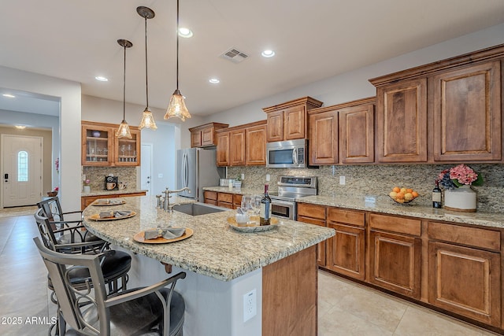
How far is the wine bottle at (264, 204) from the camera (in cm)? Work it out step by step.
Endpoints: (266, 184), (264, 225)
Real size ≈ 28.5 cm
Size in pixels = √((266 − 264)² + (225 − 184)²) = 41 px
Focal length ≈ 240 px
Depth = focal length × real size / size in pixels = 240 × 28.5 / 41 = 166.8 cm
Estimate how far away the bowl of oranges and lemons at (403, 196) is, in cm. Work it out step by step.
Endpoints: (388, 193), (418, 196)
Real size ≈ 34.0 cm
Size in pixels = √((418 − 388)² + (196 − 193)²) = 30 px
Depth = focal length × real size / size in pixels = 240 × 34.0 / 30 = 272.0 cm
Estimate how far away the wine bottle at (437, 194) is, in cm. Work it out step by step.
Endpoints: (437, 179), (436, 208)
Real size ≈ 30.4 cm
Size in pixels = √((437 − 436)² + (208 − 179)²) = 29 px
Depth = focal length × real size / size in pixels = 240 × 30.4 / 29 = 251.6 cm
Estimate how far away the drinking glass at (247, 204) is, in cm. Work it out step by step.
Endpoints: (247, 194), (247, 212)
Real size ≈ 12.4 cm
Size in pixels = 212 − 194 = 18 px
Depth = focal length × real size / size in pixels = 240 × 12.4 / 18 = 165.3 cm
